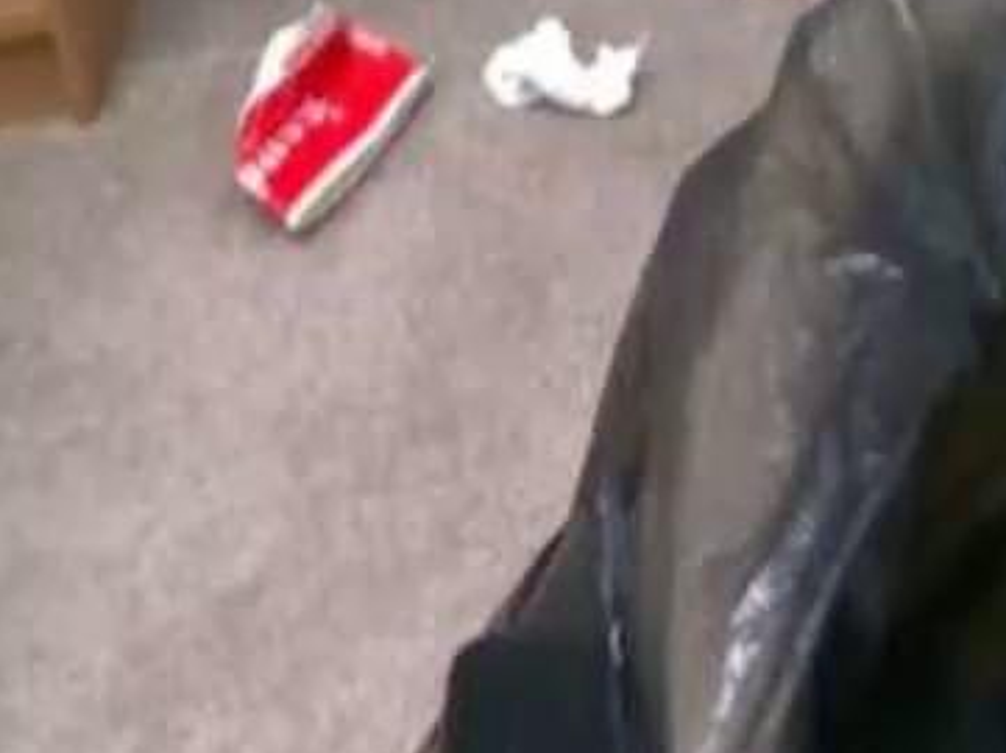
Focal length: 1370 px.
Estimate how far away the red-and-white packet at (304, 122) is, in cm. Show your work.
True size ~ 14.9 cm
Endpoints: (246, 196), (377, 33)
Size in the image = sqrt((377 - 246)**2 + (196 - 33)**2) = 209 px
Depth = focal length * true size / size in the image = 1370 * 14.9 / 209 = 97.7 cm
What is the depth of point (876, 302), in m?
0.13
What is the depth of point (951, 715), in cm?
12.2
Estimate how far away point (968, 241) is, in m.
0.13
